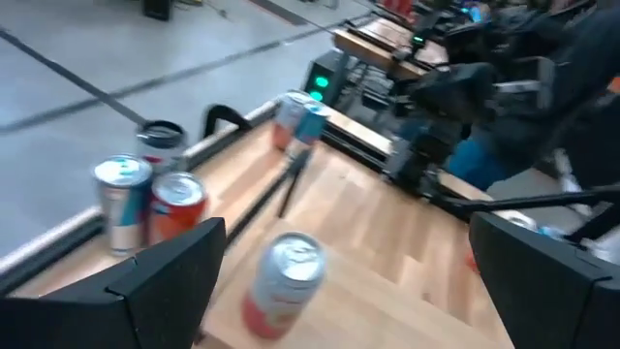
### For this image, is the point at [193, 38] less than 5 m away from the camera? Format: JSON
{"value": true}

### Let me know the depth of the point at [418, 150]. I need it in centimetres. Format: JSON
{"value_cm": 69.6}

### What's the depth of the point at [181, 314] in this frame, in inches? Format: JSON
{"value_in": 3.1}

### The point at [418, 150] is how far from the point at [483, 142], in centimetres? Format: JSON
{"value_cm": 39.8}

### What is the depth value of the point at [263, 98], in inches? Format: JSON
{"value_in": 107.3}

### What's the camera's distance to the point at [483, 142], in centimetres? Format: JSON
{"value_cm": 96.0}

